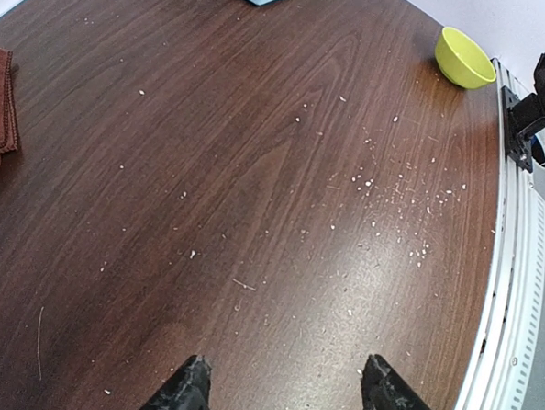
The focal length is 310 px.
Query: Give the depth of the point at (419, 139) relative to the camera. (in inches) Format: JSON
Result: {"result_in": 12.9}
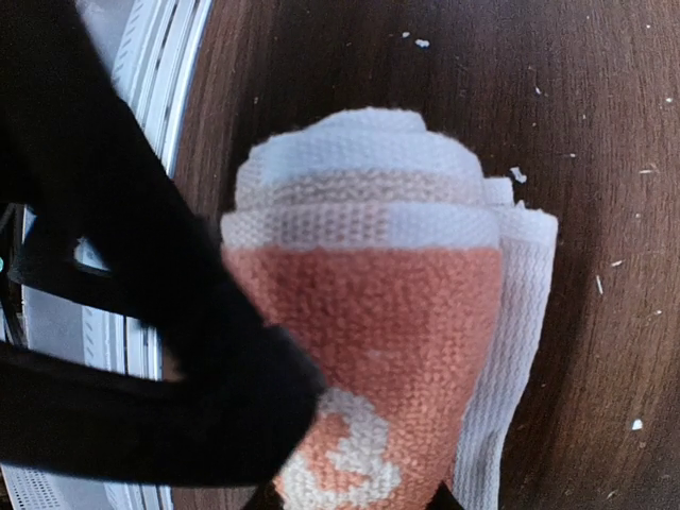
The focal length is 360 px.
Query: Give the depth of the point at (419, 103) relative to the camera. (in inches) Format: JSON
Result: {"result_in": 3.8}
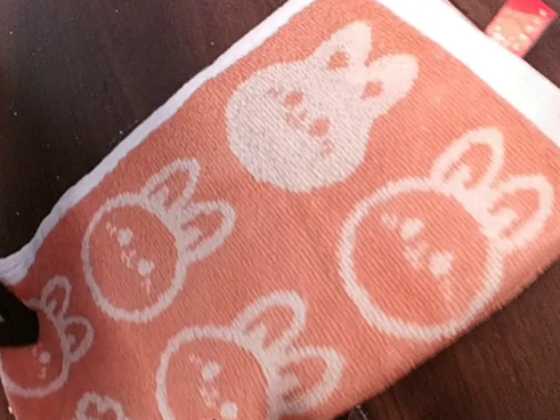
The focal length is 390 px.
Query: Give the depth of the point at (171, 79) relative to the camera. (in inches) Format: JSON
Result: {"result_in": 6.4}
